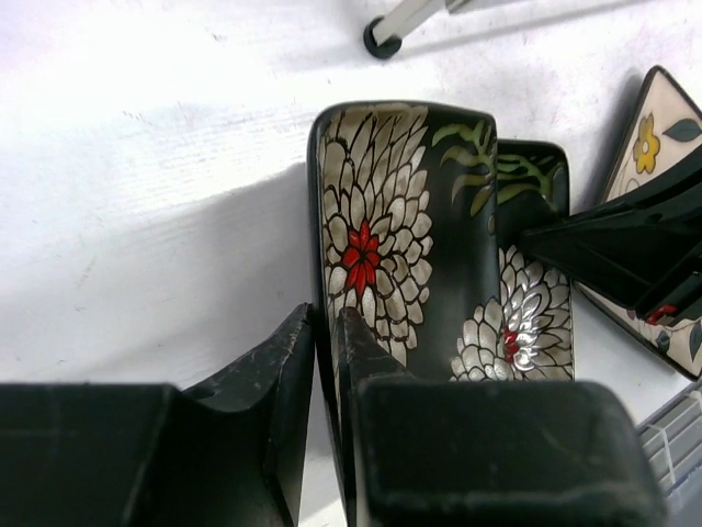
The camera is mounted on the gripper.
1. how far away is the spot at pixel <301, 201> from the camera in this shot
Give it in m. Format: JSON
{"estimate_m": 0.247}
2. Is it the case that the spot at pixel <340, 214> lies farther from the camera than the spot at pixel <517, 165>? Format: JSON
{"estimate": false}
3. The spot at pixel <149, 147> is how far from the spot at pixel <412, 118>? Give it in m. Format: JSON
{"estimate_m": 0.130}
4. Please determine how far apart the spot at pixel <517, 165> and the spot at pixel <167, 246> are. Give it in m. Format: JSON
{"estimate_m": 0.225}
5. Estimate how far from the lens the spot at pixel <149, 147> is. Give it in m. Format: JSON
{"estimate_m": 0.213}
6. Tell me the distance from the viewpoint to the spot at pixel <167, 246>. Give it in m. Format: JSON
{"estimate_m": 0.218}
7. What distance is the spot at pixel <412, 118> from the camera at? Give it in m. Format: JSON
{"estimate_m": 0.203}
8. Estimate depth: the spot at pixel <341, 280>. Give it in m. Format: JSON
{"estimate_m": 0.190}
